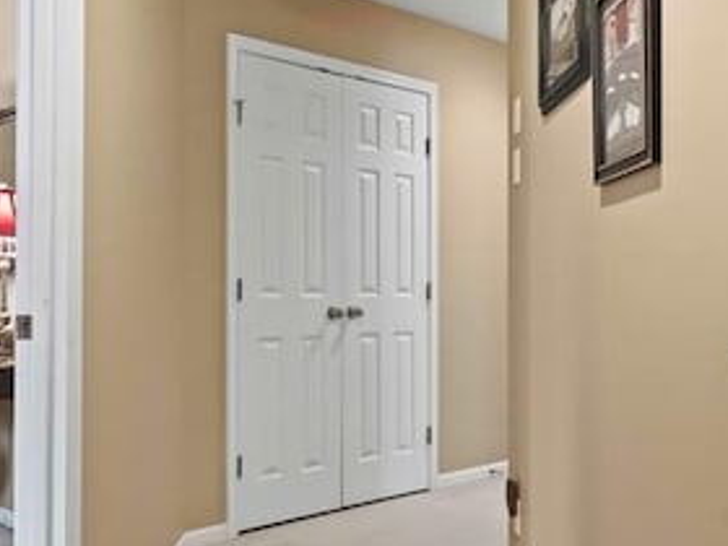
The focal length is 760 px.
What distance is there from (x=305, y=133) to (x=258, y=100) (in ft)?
0.90

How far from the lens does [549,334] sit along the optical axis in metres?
2.10

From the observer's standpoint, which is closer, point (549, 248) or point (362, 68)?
point (549, 248)

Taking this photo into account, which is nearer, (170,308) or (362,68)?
(170,308)

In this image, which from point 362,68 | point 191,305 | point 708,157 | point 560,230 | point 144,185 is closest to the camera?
point 708,157

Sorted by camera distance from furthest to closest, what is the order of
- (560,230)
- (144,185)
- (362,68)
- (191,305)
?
(362,68) > (191,305) > (144,185) > (560,230)

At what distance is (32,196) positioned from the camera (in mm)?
1679

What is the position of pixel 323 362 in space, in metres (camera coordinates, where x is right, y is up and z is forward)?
(-0.19, -0.41, 3.46)

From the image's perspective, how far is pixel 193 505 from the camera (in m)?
2.98

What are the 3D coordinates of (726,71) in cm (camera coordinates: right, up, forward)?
(55, 31, 119)

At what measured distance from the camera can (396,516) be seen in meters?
3.41

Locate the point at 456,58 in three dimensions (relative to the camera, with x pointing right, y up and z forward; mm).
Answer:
(479, 1129, 4079)

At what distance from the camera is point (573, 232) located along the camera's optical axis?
75.5 inches

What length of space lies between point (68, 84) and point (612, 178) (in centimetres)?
122

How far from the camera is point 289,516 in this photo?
331 cm

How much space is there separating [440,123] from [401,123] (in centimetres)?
28

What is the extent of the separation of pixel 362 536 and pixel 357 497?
0.44 meters

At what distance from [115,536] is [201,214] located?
139cm

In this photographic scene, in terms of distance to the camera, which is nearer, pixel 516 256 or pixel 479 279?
pixel 516 256

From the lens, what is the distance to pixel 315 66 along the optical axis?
3.46 meters

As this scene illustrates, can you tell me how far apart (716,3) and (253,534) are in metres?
2.64

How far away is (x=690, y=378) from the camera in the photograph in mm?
1297

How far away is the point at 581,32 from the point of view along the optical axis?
186cm
